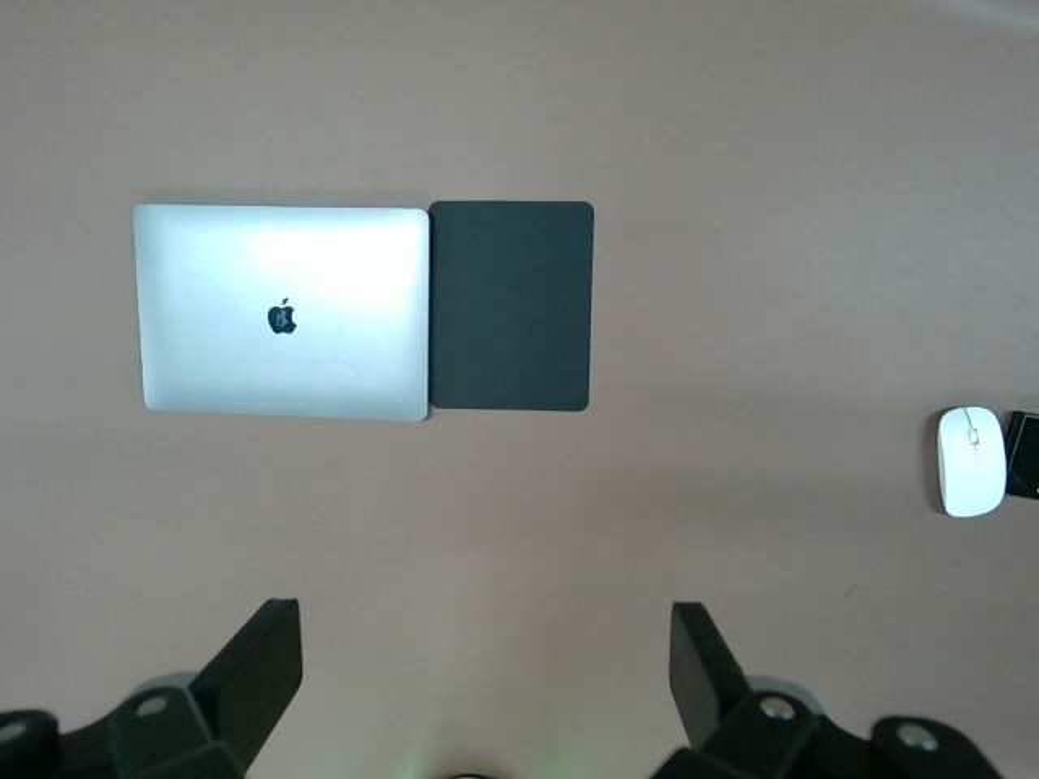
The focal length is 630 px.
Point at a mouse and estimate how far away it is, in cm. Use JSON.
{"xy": [971, 450], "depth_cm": 61.0}
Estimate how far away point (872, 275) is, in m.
0.61
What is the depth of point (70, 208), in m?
0.64
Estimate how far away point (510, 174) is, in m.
0.61
